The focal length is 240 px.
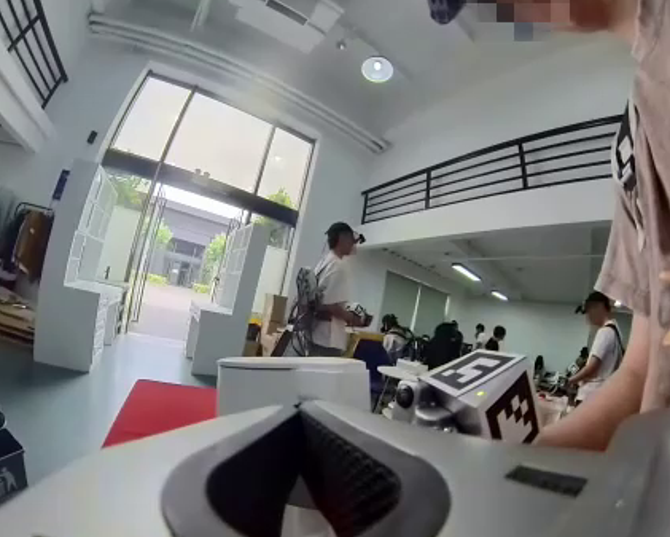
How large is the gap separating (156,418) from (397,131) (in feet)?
16.84

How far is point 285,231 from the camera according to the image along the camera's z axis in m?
3.85

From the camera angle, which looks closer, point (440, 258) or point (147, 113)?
point (147, 113)

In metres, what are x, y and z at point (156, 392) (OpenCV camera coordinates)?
(-0.366, 0.262, 0.375)

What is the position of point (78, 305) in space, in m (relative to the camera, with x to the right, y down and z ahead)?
(-1.914, 0.245, 1.173)

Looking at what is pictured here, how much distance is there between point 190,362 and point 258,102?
3.91 meters

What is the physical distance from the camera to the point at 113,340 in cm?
189.8

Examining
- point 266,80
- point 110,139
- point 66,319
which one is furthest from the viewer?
point 266,80

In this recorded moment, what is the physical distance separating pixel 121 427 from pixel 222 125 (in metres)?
4.19

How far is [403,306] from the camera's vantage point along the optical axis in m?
5.47

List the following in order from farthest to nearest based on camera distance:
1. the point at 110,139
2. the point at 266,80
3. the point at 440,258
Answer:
the point at 440,258 > the point at 266,80 > the point at 110,139

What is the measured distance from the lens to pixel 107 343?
173.9 cm

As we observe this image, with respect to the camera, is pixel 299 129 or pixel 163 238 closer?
pixel 163 238

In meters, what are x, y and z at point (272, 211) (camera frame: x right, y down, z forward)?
(-0.954, -0.918, 3.652)

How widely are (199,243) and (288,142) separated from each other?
2.31 m

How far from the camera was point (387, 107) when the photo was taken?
435.8cm

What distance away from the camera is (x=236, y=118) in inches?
133.35

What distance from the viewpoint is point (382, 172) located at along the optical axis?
4368mm

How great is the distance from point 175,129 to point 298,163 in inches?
81.01

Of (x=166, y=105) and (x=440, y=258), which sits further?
(x=440, y=258)

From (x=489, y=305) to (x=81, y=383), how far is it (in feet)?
23.82

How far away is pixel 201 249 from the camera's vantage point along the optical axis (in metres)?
3.17

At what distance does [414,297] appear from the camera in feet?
18.64
